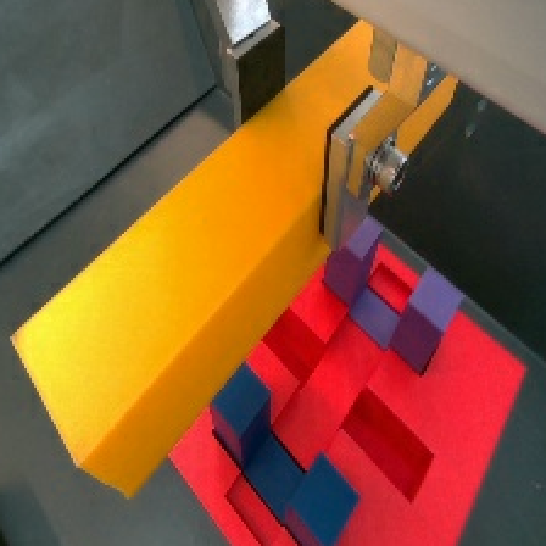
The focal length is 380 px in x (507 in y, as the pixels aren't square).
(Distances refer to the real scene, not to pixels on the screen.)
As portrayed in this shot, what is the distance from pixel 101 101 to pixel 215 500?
37.4 cm

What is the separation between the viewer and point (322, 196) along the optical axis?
125 mm

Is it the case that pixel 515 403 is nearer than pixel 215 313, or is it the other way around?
pixel 215 313

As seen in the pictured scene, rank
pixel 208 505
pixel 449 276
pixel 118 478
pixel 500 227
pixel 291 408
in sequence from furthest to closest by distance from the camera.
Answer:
1. pixel 449 276
2. pixel 500 227
3. pixel 291 408
4. pixel 208 505
5. pixel 118 478

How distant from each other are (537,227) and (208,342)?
1.079 feet

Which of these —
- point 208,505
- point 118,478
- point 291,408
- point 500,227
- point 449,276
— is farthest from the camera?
point 449,276

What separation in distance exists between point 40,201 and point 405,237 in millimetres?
411

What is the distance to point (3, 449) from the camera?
0.33 metres

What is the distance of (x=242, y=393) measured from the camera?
0.802 feet

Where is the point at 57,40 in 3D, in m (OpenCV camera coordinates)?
(-0.247, -0.201, 0.432)

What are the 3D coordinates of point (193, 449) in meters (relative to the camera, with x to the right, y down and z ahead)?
(-0.059, 0.098, 0.283)

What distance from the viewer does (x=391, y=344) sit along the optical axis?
314 mm

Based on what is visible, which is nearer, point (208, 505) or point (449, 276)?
point (208, 505)

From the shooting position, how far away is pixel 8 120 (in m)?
0.41

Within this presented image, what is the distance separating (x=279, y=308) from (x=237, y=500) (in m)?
0.18

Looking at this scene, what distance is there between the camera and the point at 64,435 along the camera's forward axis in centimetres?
9.3

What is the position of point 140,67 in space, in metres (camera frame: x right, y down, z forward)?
(-0.169, -0.197, 0.480)

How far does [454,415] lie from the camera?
0.29 metres

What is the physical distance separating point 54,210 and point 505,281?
0.48 metres

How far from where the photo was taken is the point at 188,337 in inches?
4.06

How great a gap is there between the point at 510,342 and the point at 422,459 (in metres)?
0.16

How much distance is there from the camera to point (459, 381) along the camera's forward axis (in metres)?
0.30
